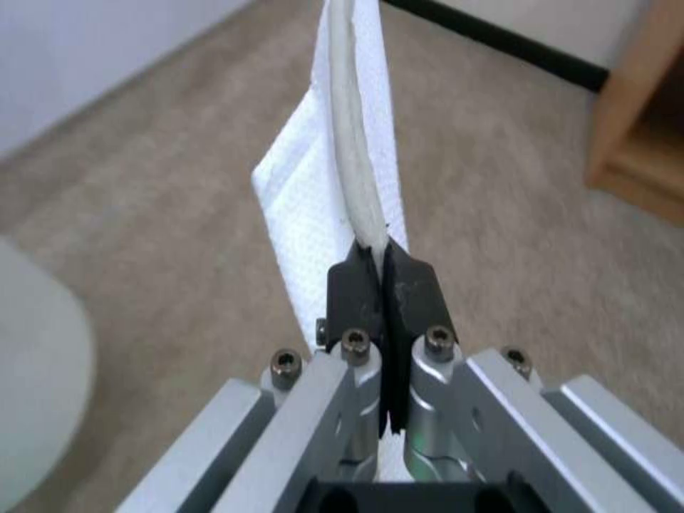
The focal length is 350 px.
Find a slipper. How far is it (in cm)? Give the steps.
Pixel: (348, 143)
Edges: (334, 145), (366, 140)
Apparent size = √((366 - 334)² + (145 - 140)²) = 32 px
Physical size ≈ 1.2 cm
Distance from the camera = focal length · physical size / apparent size = 350 · 1.2 / 32 = 13.1 cm
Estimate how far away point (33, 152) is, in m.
0.67
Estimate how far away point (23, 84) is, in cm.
63.4
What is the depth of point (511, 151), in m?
0.82
